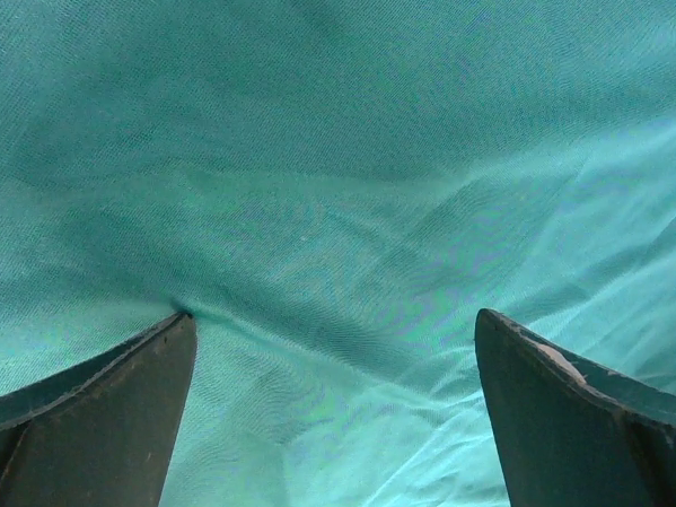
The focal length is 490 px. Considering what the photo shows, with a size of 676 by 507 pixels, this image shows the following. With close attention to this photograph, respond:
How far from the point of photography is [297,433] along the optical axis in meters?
0.200

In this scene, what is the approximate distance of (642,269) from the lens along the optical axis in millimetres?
235

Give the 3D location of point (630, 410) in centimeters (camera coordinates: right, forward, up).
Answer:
(4.6, 7.5, -2.5)

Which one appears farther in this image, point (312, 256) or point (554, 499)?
point (312, 256)

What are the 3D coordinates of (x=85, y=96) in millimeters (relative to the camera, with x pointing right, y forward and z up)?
(-57, 109, 35)

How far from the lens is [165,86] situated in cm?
11.4

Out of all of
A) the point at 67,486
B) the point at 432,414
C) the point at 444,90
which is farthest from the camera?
the point at 432,414

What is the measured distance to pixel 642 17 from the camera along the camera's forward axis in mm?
156

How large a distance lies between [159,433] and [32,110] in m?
0.080

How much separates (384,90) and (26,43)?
85 mm

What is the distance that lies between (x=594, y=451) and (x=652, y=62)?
0.487ft

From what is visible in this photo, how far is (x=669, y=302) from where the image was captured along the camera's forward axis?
10.38 inches

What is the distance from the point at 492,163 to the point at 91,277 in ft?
0.421

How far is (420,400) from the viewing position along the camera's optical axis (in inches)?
8.71

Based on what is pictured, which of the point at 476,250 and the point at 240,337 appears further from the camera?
the point at 476,250

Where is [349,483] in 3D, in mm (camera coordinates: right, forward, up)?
(5, 236, -113)

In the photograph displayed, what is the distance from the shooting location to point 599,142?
17.8cm

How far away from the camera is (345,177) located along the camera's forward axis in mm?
146

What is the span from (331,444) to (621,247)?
6.18 inches

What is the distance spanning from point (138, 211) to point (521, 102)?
0.395ft

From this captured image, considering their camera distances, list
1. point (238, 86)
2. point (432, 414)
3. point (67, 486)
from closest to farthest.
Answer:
1. point (67, 486)
2. point (238, 86)
3. point (432, 414)

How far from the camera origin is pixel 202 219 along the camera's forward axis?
13.5cm

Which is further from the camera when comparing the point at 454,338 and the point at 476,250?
the point at 454,338
